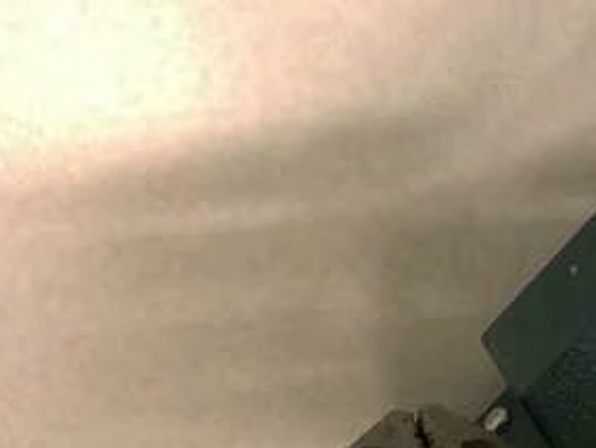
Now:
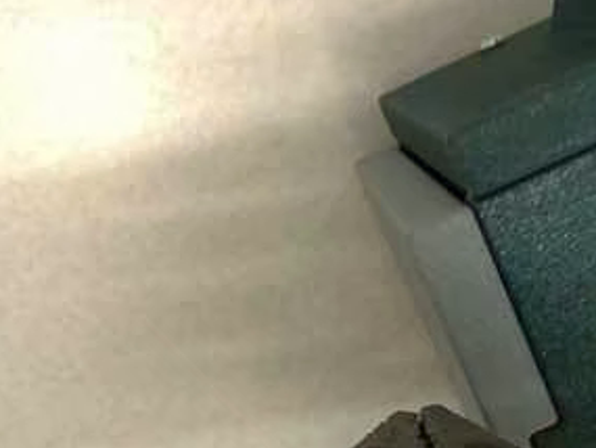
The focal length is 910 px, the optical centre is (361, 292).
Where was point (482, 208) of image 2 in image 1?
moved
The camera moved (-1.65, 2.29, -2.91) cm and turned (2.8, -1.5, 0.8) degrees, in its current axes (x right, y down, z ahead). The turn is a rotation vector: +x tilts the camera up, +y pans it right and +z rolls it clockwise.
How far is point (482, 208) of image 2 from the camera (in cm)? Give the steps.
Same point in image 1: it moved, so can't triangulate
Depth ~ 12.8 cm
